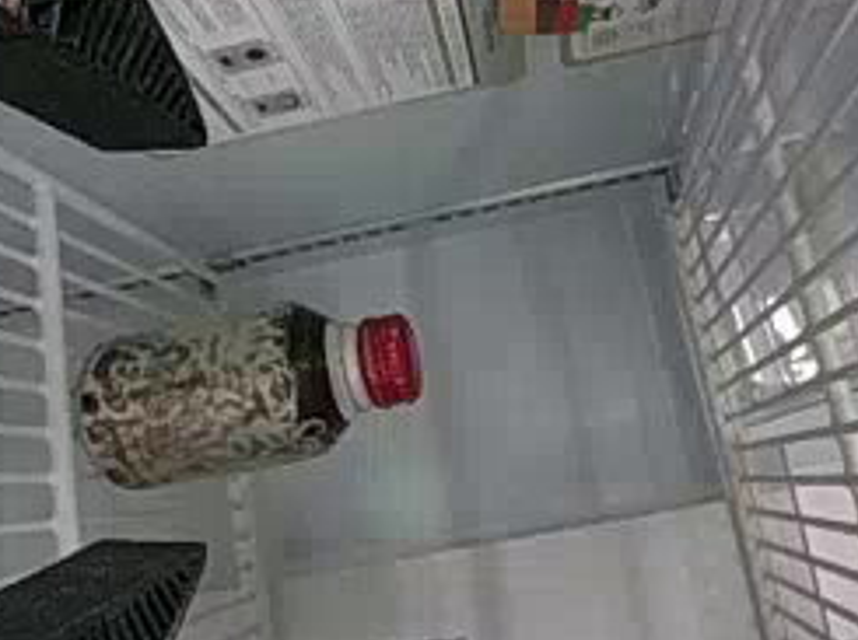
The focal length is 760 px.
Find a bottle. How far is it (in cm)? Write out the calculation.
Location: (225, 396)
Opposite edges: (82, 421), (419, 358)
Span in the image = √((419 − 82)² + (421 − 358)²) = 343 px
Physical span ≈ 13.0 cm
Depth = focal length × physical span ÷ span in the image = 760 × 13.0 ÷ 343 = 28.8 cm
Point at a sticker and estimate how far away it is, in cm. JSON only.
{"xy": [309, 8], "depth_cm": 25.1}
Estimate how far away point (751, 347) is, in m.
0.36
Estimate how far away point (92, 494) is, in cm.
31.4
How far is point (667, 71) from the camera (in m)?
0.33
